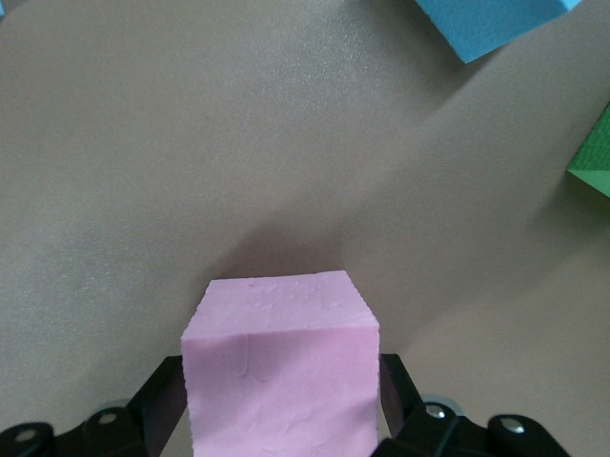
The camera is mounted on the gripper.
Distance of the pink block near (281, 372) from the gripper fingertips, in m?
~0.051 metres
